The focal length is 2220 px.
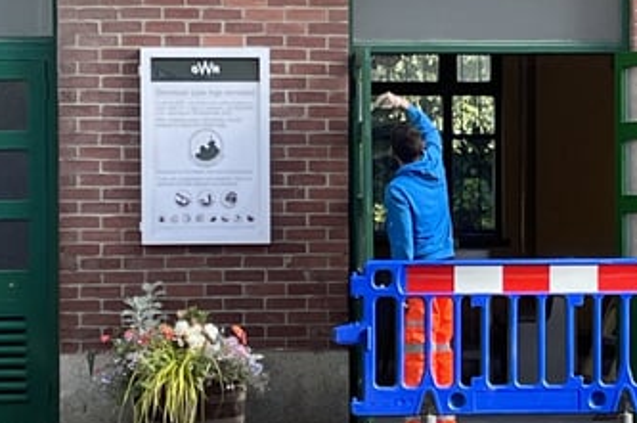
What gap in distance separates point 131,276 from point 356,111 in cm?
171

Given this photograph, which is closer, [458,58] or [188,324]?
[188,324]

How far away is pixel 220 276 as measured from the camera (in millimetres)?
13778

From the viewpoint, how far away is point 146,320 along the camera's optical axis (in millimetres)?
13337

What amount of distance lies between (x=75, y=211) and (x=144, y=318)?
2.83 feet

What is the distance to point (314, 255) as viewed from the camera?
13844 mm

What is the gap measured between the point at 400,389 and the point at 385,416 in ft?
1.45

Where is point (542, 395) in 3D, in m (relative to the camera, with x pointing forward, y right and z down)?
(12.87, 1.30, 1.07)

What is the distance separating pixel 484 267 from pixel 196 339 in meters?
1.74

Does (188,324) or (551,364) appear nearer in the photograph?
(188,324)

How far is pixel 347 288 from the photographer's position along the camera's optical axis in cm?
1386

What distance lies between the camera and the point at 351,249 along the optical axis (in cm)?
1394

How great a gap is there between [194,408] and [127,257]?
120 centimetres

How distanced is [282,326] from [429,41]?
2.02m

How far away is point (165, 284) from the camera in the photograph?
541 inches

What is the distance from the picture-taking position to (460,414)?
13117 mm

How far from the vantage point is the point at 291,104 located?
13816 mm

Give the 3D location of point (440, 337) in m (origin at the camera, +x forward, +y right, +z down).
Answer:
(12.92, 0.71, 0.73)

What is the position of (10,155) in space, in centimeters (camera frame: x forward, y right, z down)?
(1393, -191, -34)

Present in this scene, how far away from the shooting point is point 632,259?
1304 cm

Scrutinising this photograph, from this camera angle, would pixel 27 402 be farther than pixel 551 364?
No
